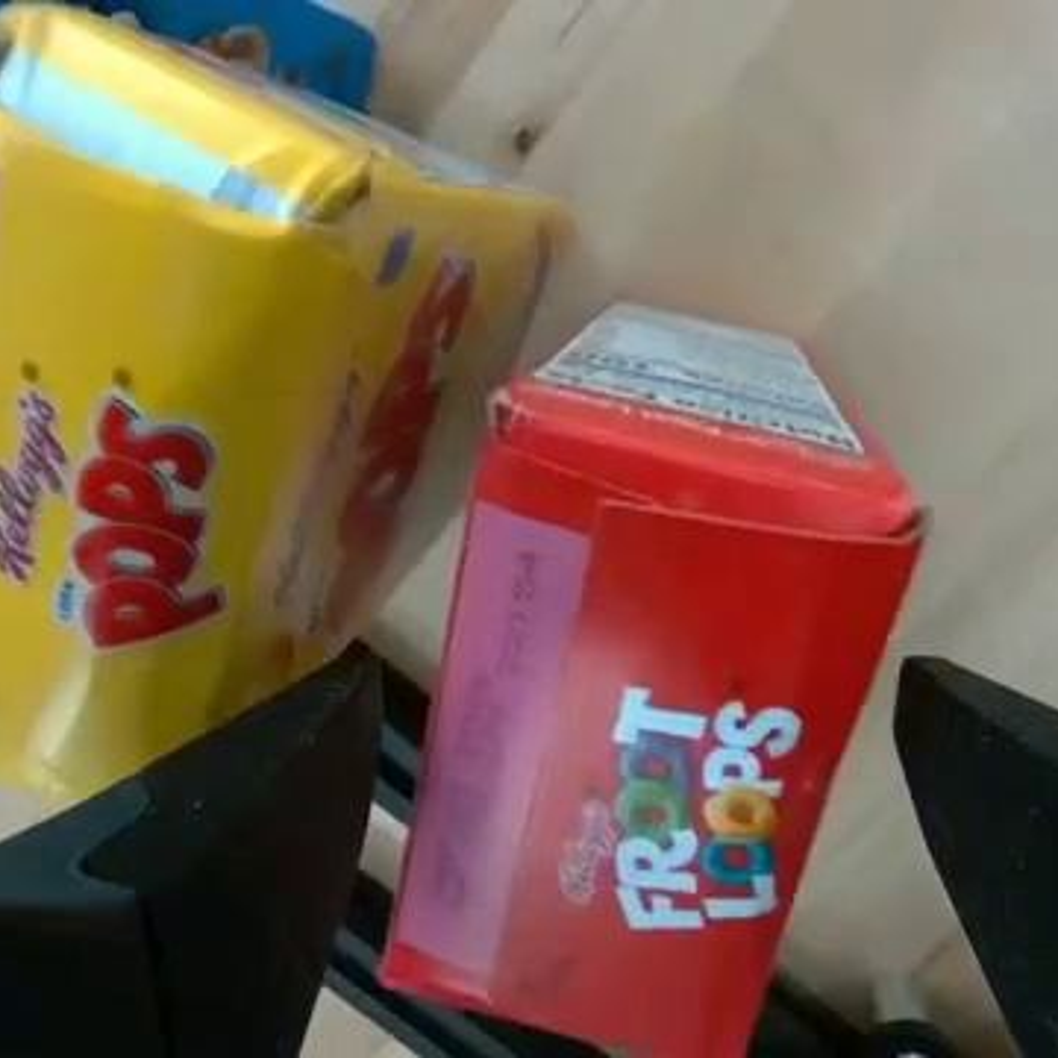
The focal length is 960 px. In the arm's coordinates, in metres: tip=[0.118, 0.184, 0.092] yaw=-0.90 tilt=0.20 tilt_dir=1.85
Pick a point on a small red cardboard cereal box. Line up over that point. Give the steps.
Small red cardboard cereal box: pixel (697, 518)
Spot straight below the gripper: (654, 704)
Gap right in the image ≈ 0.006 m
Gap up in the image ≈ 0.026 m
Image right, in the arm's axes = (cos(yaw), sin(yaw)) = (cos(-0.90), sin(-0.90)) = (0.622, -0.783)
Image up, in the arm's axes = (-sin(yaw), cos(yaw)) = (0.783, 0.622)
Move = gap right × image right + gap up × image up = 0.006 × (0.622, -0.783) + 0.026 × (0.783, 0.622) = (0.024, 0.011) m
New position = tip + move = (0.118, 0.184) + (0.024, 0.011) = (0.142, 0.195) m
Distance to move = √(0.024² + 0.011²) = 0.026 m
Lined up to begin with (within 0.02 m)? 0.026 ≥ 0.02, so no
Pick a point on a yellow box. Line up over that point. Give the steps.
Yellow box: pixel (210, 351)
Spot straight below the gripper: (654, 704)
Gap right in the image ≈ -0.038 m
Gap up in the image ≈ 0.042 m
Image right, in the arm's axes = (cos(yaw), sin(yaw)) = (cos(-0.90), sin(-0.90)) = (0.622, -0.783)
Image up, in the arm's axes = (-sin(yaw), cos(yaw)) = (0.783, 0.622)
Move = gap right × image right + gap up × image up = -0.038 × (0.622, -0.783) + 0.042 × (0.783, 0.622) = (0.009, 0.056) m
New position = tip + move = (0.118, 0.184) + (0.009, 0.056) = (0.127, 0.240) m
Distance to move = √(0.009² + 0.056²) = 0.057 m
Lined up to begin with (within 0.02 m)? 0.057 ≥ 0.02, so no
